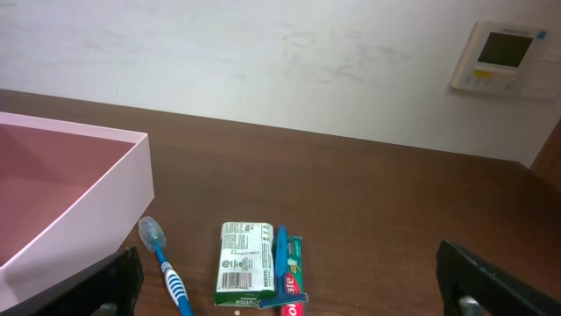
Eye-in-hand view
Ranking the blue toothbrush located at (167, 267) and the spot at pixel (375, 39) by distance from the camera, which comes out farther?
the spot at pixel (375, 39)

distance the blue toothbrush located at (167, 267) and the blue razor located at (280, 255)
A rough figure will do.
~107 mm

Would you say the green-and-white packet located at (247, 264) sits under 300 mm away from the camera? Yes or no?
yes

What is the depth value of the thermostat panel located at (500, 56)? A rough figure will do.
~529 mm

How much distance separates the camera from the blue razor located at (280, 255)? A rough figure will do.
~279 mm

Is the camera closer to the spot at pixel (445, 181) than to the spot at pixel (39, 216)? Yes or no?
no

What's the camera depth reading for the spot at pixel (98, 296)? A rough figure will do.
~69 mm

